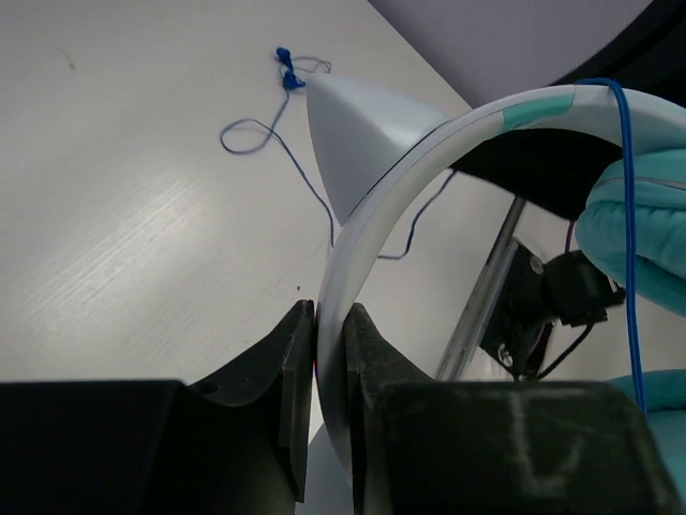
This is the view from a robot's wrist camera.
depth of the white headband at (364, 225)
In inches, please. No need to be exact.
The white headband at (364, 225) sits about 5 in away.
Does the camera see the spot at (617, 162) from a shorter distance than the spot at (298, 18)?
yes
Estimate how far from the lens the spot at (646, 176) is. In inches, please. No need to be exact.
That's 5 in.
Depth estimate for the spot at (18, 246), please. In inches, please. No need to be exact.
Its depth is about 13 in.
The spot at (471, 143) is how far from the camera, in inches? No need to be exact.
Estimated at 5 in.
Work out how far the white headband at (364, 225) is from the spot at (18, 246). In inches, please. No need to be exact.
I'd say 14 in.
